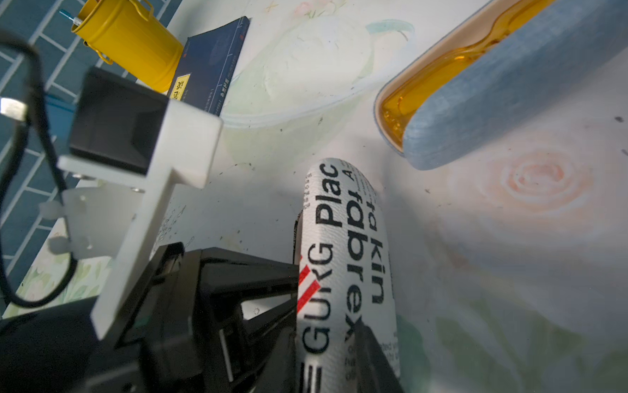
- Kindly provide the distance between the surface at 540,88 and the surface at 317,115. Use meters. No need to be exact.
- 0.17 meters.
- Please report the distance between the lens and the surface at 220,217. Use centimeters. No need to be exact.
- 26 centimeters.
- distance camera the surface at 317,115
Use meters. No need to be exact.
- 0.24 meters.
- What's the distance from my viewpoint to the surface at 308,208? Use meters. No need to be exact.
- 0.11 meters.
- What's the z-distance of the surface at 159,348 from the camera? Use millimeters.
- 84 millimeters.
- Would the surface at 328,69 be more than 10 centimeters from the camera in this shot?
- Yes.
